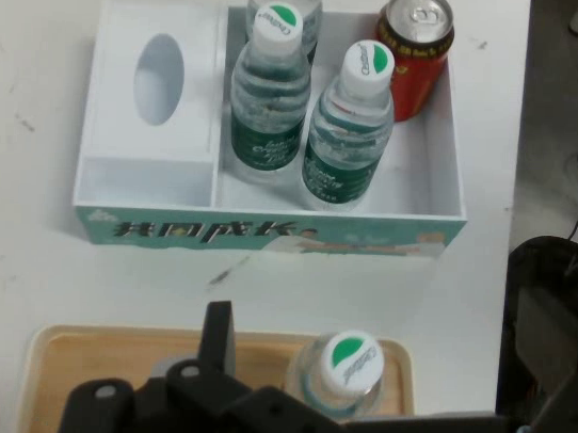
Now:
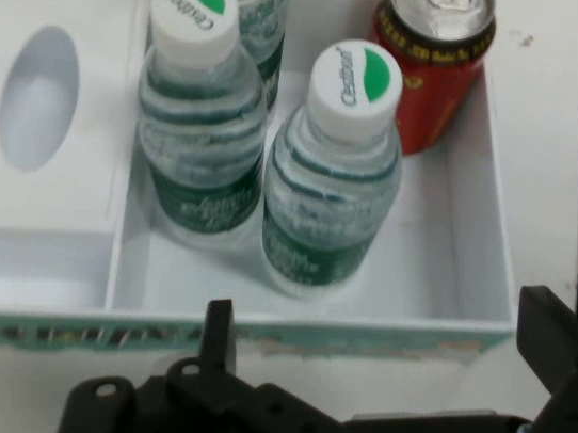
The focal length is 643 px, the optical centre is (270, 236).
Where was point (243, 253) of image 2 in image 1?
[286, 187]
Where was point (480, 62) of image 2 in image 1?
[444, 57]
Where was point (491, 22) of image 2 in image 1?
[450, 30]
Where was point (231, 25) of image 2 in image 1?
[299, 31]
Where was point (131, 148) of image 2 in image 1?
[221, 112]
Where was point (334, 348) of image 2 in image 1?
[349, 244]
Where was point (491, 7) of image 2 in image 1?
[450, 21]
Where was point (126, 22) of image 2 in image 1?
[212, 31]
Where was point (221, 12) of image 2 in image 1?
[294, 24]
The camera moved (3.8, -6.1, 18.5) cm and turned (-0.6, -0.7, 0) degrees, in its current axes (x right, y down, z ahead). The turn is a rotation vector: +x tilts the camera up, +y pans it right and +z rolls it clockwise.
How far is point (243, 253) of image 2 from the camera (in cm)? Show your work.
In image 1: (286, 187)
Lens distortion: small
Corrected for the turn = (286, 187) rotated by (0.6, 0.7, 0) degrees = (294, 180)
Disparity in y = 180 - 253 = -73 px
Pixels from centre = 180 - 236 = -56 px
Depth = (focal length * move down - pixels from centre * move ahead) / disparity = (643 * (-6.1) - (-56) * 18.5) / (-73) = (-3922.3 - (-1036)) / (-73) = -2886.3 / (-73) = 39.5 cm
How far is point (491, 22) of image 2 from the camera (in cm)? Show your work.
In image 1: (450, 30)
Lens distortion: small
Corrected for the turn = (450, 30) rotated by (0.6, 0.7, 0) degrees = (459, 22)
Disparity in x = 459 - 491 = -32 px
Pixels from centre = 459 - 270 = 189 px
Depth = (focal length * move right - pixels from centre * move ahead) / disparity = (643 * 3.8 - 189 * 18.5) / (-32) = (2443.4 - 3496.5) / (-32) = -1053.1 / (-32) = 32.9 cm
